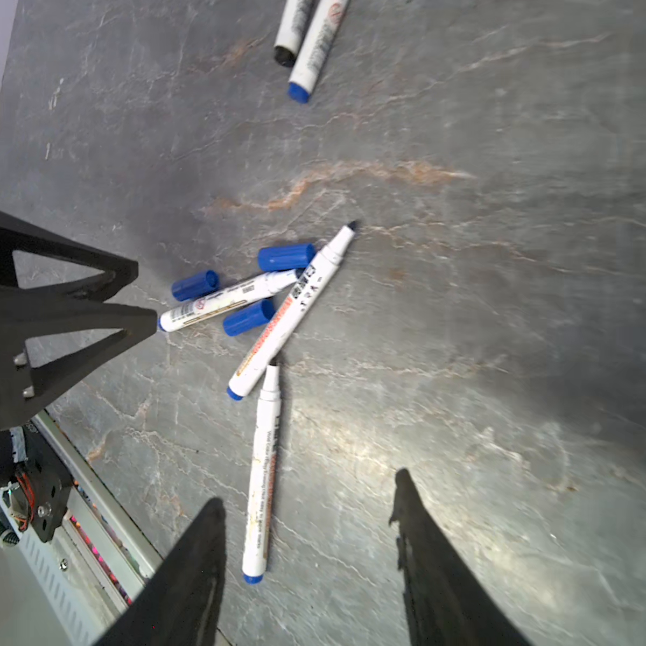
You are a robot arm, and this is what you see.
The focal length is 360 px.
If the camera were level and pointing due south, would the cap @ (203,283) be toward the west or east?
east

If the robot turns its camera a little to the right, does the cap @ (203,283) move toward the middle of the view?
no

